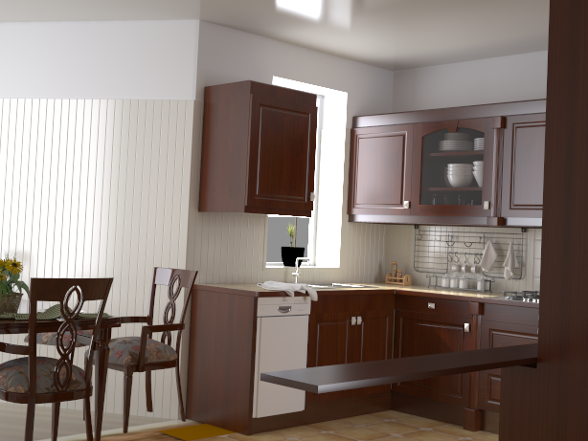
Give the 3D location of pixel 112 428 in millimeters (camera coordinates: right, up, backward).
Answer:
(-1035, -1185, -4882)

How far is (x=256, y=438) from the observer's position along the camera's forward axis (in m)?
4.73

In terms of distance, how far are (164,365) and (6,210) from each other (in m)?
2.02

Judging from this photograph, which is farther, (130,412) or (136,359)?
(130,412)

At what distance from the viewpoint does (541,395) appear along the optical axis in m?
2.54

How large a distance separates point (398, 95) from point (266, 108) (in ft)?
5.81

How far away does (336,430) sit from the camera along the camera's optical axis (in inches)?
197

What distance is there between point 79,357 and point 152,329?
5.10 feet

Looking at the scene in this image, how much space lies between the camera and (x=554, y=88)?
2557mm

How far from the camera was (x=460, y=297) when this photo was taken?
5233 millimetres

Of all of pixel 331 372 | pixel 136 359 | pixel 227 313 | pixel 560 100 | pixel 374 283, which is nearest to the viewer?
pixel 331 372

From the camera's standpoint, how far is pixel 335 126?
623cm

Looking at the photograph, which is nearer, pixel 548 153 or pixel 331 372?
pixel 331 372

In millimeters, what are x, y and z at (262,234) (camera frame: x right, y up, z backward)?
(-205, -94, -5612)

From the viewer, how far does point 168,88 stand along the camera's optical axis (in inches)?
207

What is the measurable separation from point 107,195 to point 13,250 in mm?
732

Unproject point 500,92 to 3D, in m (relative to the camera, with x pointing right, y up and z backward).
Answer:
(1.43, 0.89, -5.81)

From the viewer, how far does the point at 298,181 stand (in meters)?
5.20

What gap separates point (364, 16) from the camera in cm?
495

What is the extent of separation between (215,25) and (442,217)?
1925 mm

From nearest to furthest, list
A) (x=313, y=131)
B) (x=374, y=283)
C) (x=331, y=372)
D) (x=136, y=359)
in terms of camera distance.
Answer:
(x=331, y=372) < (x=136, y=359) < (x=313, y=131) < (x=374, y=283)

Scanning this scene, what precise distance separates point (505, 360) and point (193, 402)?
3027 millimetres

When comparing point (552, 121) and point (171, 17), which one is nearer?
point (552, 121)
